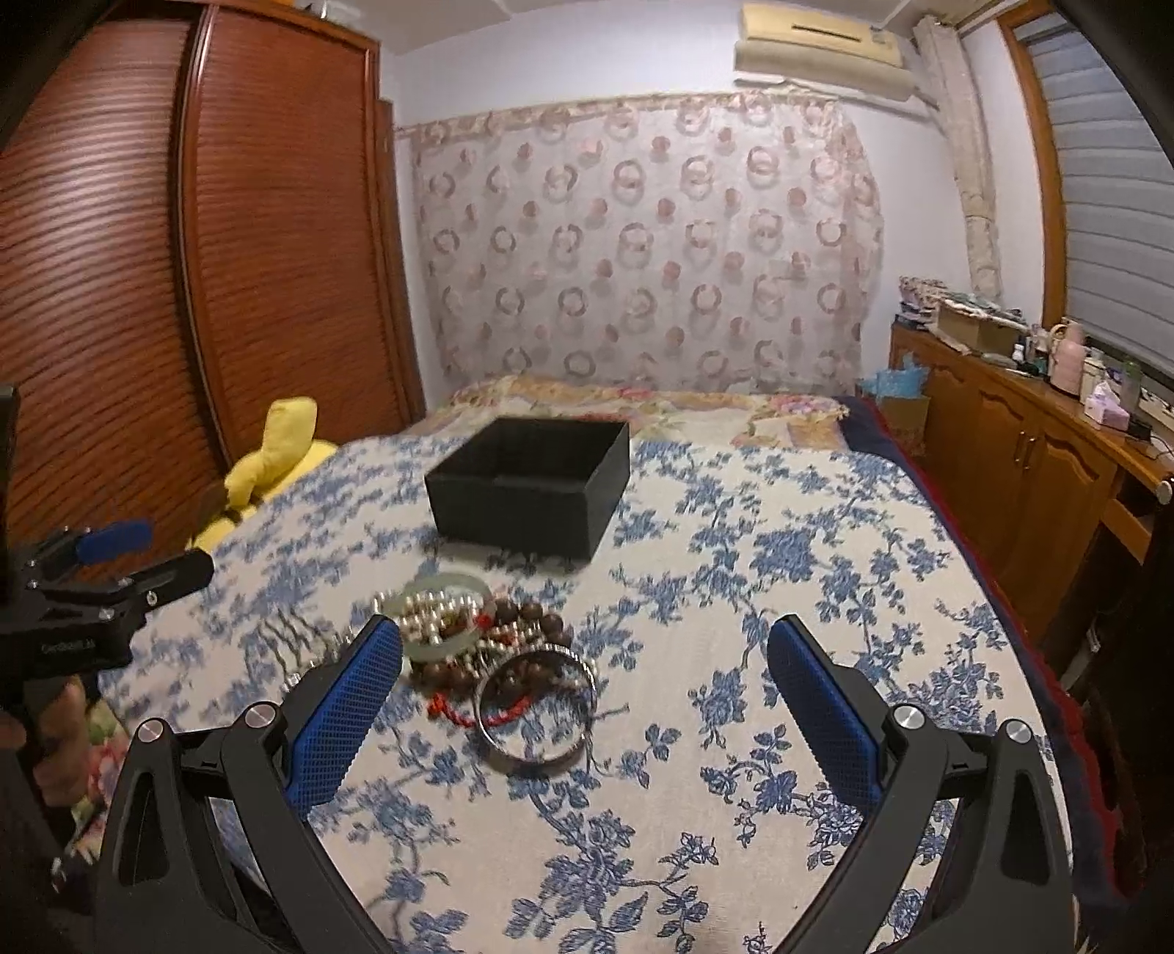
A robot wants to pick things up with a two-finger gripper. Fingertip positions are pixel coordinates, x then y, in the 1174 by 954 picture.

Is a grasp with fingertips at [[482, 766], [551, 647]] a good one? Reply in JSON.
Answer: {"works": false, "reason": "blocked"}

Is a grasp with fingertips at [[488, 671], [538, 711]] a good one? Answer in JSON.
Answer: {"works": true}

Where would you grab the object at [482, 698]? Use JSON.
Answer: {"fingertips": [[490, 773], [591, 651]]}

